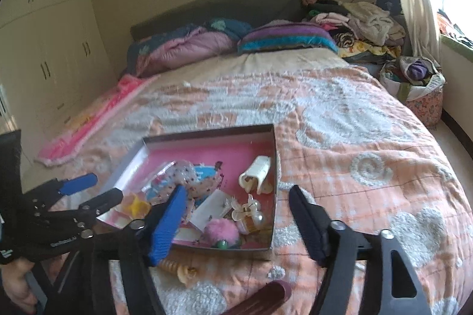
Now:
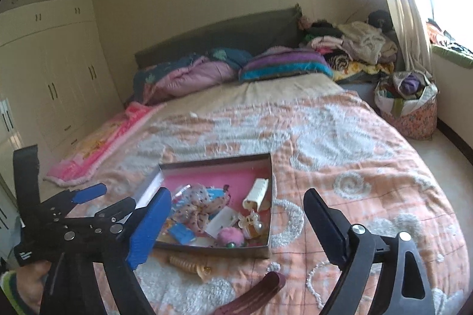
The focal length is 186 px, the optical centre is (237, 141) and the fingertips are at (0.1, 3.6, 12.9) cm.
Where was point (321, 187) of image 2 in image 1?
[335, 168]
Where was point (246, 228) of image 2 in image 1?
[242, 221]
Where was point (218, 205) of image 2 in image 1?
[207, 187]
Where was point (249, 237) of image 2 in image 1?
[246, 233]
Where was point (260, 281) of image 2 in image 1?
[259, 291]
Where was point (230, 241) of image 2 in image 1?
[221, 238]
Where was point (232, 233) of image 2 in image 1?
[224, 227]
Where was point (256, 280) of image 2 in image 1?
[253, 288]
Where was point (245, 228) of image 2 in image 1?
[241, 221]
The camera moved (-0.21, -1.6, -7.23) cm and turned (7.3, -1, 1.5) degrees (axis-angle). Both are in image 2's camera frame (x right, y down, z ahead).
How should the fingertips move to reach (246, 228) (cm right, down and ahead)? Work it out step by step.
Same point in image 1: (242, 221)
Lens distortion: too large to triangulate
Depth: about 25.6 cm
Right of the camera: about 1.4 cm
Down from the camera: about 13.2 cm
From the fingertips = (right, down, depth) - fingertips = (1.4, 13.2, 25.6) - (0.1, 3.6, 12.9) = (1.3, 9.6, 12.7) cm
Between the fingers? no
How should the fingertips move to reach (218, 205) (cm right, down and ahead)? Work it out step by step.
Same point in image 1: (207, 187)
Lens distortion: too large to triangulate
Depth: about 31.1 cm
Right of the camera: about -3.3 cm
Down from the camera: about 11.3 cm
From the fingertips = (right, down, depth) - fingertips = (-3.3, 11.3, 31.1) - (0.1, 3.6, 12.9) = (-3.4, 7.7, 18.2) cm
Between the fingers? no
